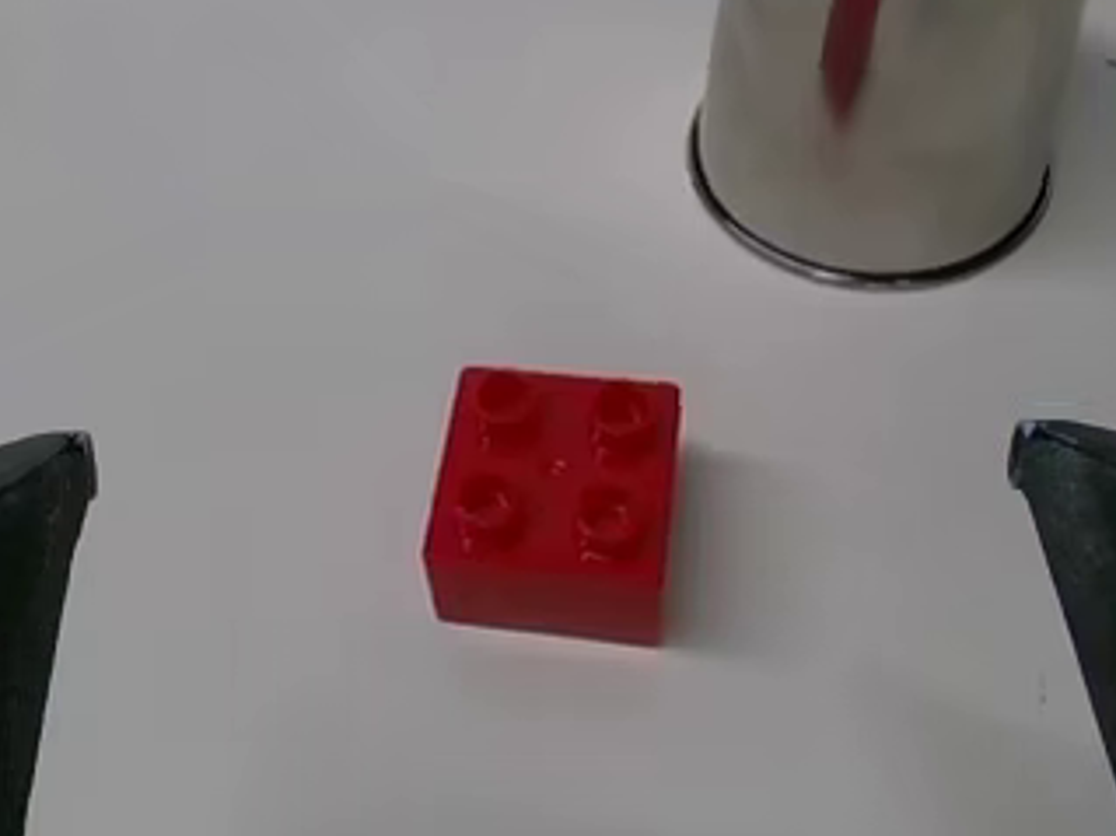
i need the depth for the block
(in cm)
17.4 cm
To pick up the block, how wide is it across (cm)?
3.0 cm
